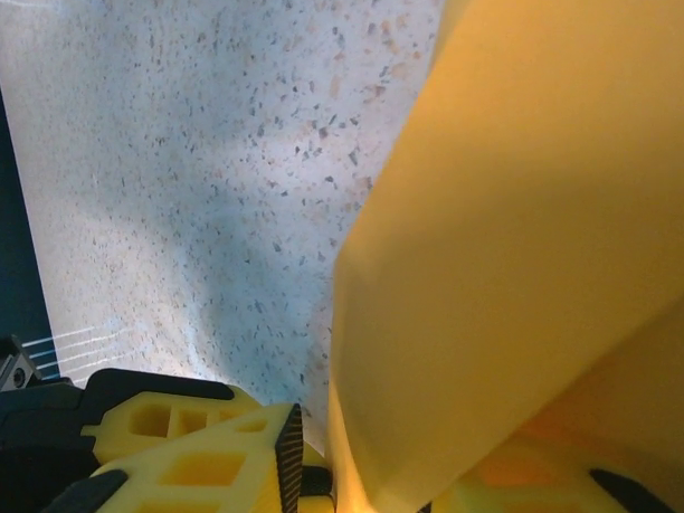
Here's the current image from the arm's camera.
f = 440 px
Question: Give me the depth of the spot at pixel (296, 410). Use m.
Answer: 0.085

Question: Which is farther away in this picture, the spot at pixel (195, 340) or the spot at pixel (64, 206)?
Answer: spot at pixel (64, 206)

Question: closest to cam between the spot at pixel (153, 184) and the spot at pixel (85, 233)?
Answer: spot at pixel (153, 184)

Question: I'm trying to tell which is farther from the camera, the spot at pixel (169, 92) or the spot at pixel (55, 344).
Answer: spot at pixel (55, 344)

